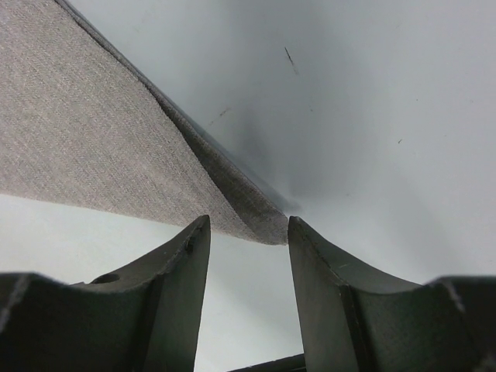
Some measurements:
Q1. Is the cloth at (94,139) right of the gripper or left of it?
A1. left

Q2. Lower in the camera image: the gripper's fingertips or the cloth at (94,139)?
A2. the gripper's fingertips

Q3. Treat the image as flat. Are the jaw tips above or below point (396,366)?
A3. above

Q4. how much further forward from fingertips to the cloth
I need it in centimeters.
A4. 7cm

